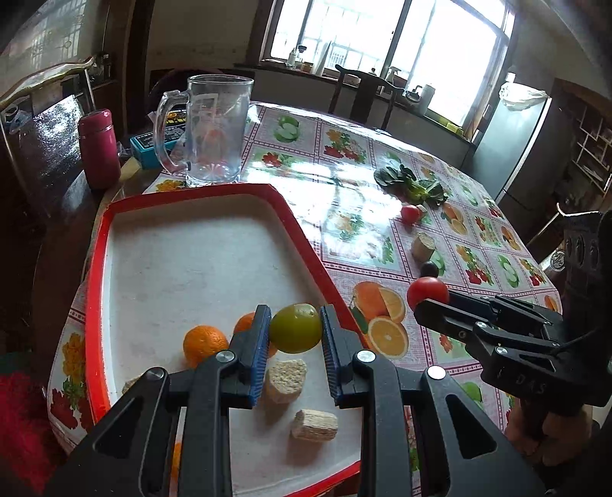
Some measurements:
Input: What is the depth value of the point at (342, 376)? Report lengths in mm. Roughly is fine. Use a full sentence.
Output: From the look of it, the point at (342, 376) is 72 mm from the camera.
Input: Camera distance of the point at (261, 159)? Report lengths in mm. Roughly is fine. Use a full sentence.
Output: In camera coordinates, the point at (261, 159) has a depth of 376 mm.
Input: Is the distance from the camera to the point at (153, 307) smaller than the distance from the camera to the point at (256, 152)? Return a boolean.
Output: True
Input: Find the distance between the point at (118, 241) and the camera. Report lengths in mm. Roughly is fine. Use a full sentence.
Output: Seen from the camera, the point at (118, 241) lies at a depth of 203 mm.
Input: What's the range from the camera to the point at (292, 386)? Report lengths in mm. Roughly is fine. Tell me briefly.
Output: The point at (292, 386) is at a depth of 134 mm.
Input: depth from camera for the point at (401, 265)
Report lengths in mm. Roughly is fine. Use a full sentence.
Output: Along the camera's viewing axis, the point at (401, 265) is 285 mm out.
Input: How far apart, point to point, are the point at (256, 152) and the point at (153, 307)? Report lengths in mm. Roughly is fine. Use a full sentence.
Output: The Euclidean distance from the point at (256, 152) to the point at (153, 307) measures 309 mm.
